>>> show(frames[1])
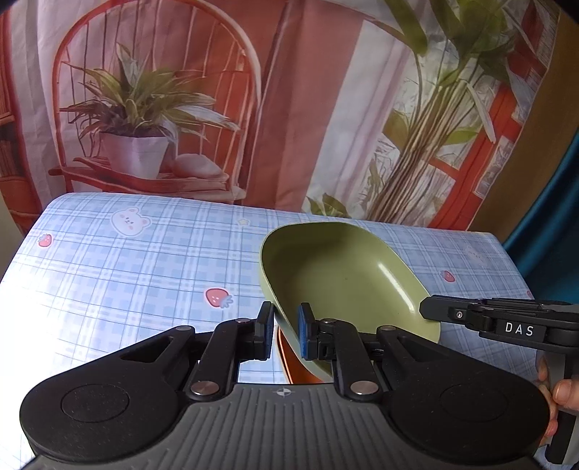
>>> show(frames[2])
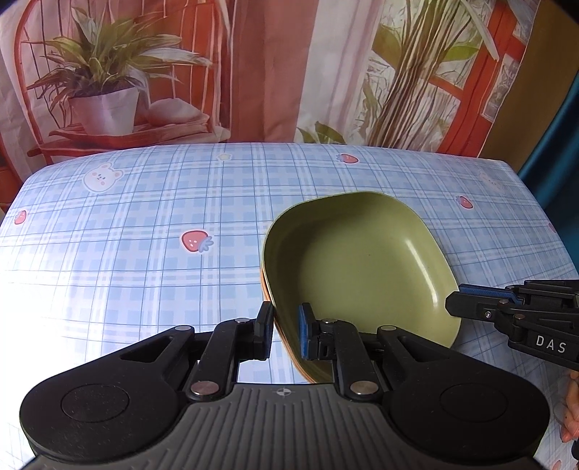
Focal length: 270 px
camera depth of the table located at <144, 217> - 24 centimetres
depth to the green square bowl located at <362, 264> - 20 centimetres
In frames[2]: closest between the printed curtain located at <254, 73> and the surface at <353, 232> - The surface at <353, 232>
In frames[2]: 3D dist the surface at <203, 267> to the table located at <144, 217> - 9 centimetres
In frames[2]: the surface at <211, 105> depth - 37 centimetres
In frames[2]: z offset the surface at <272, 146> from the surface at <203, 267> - 12 centimetres
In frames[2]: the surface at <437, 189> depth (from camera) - 32 centimetres
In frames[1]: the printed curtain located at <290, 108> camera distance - 37 centimetres
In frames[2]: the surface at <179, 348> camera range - 7 centimetres
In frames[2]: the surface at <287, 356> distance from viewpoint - 18 centimetres
